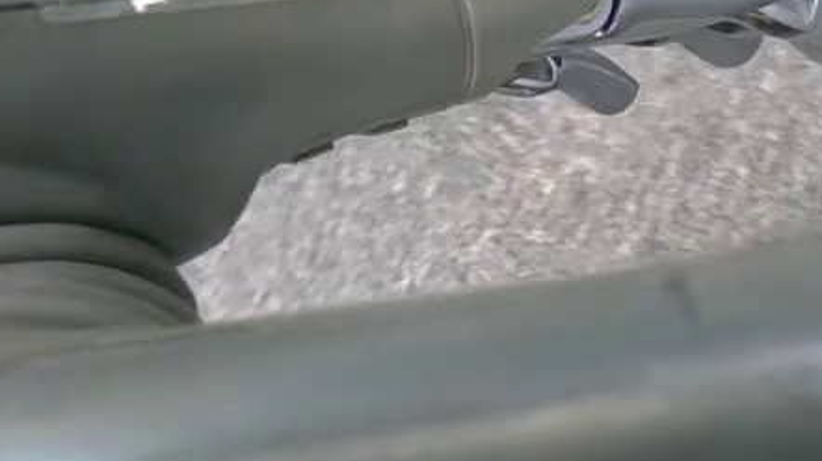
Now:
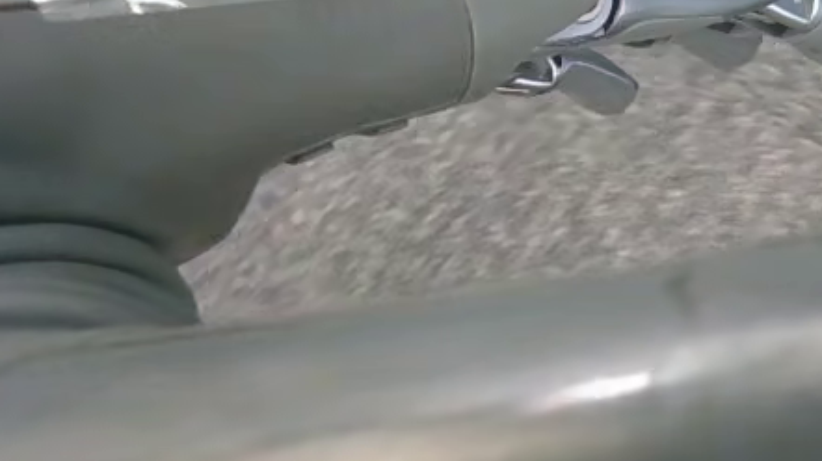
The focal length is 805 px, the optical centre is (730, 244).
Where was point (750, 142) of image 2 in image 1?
out of view
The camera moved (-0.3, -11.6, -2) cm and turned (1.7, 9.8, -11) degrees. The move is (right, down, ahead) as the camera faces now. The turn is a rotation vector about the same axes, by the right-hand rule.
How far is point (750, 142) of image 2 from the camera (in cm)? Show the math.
In image 1: out of view, so can't triangulate
Depth by eye ≈ 44.5 cm
